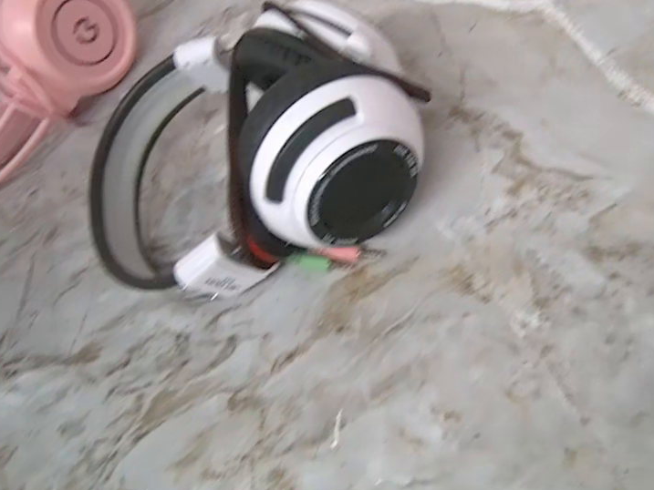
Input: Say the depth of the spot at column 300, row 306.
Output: around 37.3 cm
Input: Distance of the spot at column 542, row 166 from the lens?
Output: around 33.6 cm
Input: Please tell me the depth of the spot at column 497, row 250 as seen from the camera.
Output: around 32.5 cm
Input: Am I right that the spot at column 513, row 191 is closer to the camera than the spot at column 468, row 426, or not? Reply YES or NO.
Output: NO
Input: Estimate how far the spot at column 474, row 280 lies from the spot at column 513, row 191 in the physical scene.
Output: around 5.5 cm
